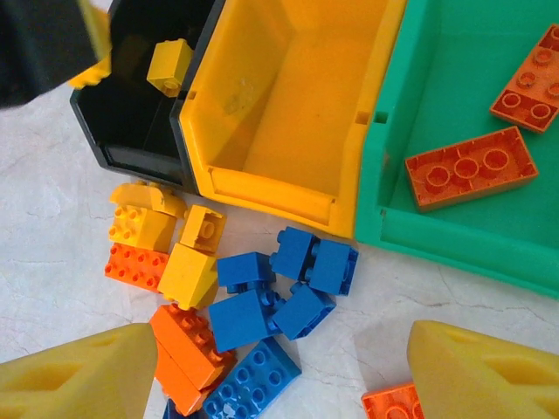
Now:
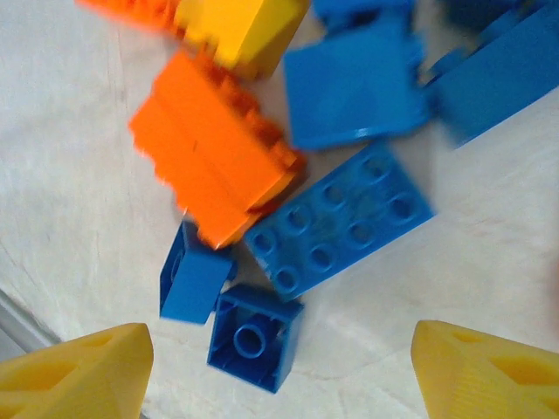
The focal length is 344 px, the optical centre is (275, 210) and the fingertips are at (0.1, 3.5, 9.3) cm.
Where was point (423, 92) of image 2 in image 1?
[271, 320]
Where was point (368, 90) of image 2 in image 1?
[247, 321]
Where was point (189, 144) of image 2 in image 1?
[167, 356]
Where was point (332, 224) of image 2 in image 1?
[244, 391]
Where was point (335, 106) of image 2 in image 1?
[233, 330]
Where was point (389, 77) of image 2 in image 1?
[255, 315]
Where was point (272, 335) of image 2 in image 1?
out of view
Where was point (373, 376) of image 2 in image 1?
out of view
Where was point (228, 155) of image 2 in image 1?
[187, 360]
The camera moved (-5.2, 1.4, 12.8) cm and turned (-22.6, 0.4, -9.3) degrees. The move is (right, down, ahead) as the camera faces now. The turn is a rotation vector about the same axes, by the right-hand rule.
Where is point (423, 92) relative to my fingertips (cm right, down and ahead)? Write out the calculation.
Same point in image 1: (271, 320)
Lens distortion: small
Corrected for the turn = (271, 320) rotated by (22.6, -0.4, 9.3) degrees = (263, 179)
Parallax in x = 263 − 423 = -160 px
Pixels from centre = 263 − 275 = -12 px
Depth = (focal length × move right − pixels from centre × move ahead) / parallax = (344 × (-5.2) − (-12) × 12.8) / (-160) = (-1788.8 − (-153.6)) / (-160) = -1635.2 / (-160) = 10.2 cm
Right of the camera = (x − centre x) × depth / focal length = (423 − 275) × 10.2 / 344 = 4.4 cm
Down from the camera = (y − centre y) × depth / focal length = (92 − 210) × 10.2 / 344 = -3.5 cm
From the fingertips = (right, down, depth) − fingertips = (4.4, -3.5, 10.2) − (0.1, 3.5, 9.3) = (4.3, -7.0, 0.9) cm
Between the fingers? no
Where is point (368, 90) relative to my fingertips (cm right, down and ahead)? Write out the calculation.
Same point in image 1: (247, 321)
Lens distortion: small
Corrected for the turn = (247, 321) rotated by (22.6, -0.4, 9.3) degrees = (240, 176)
Parallax in x = 240 − 368 = -128 px
Pixels from centre = 240 − 275 = -35 px
Depth = (focal length × move right − pixels from centre × move ahead) / parallax = (344 × (-5.2) − (-35) × 12.8) / (-128) = (-1788.8 − (-448)) / (-128) = -1340.8 / (-128) = 10.5 cm
Right of the camera = (x − centre x) × depth / focal length = (368 − 275) × 10.5 / 344 = 2.8 cm
Down from the camera = (y − centre y) × depth / focal length = (90 − 210) × 10.5 / 344 = -3.7 cm
From the fingertips = (right, down, depth) − fingertips = (2.8, -3.7, 10.5) − (0.1, 3.5, 9.3) = (2.7, -7.2, 1.2) cm
Between the fingers? no
